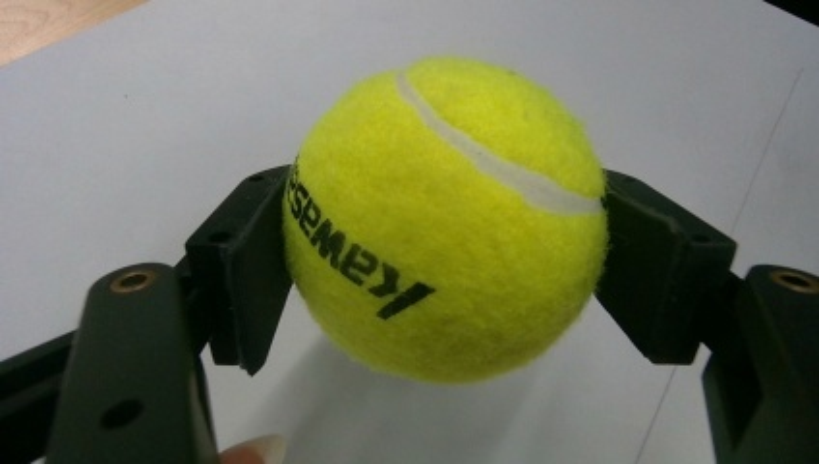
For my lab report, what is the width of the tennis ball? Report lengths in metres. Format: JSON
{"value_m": 0.064}
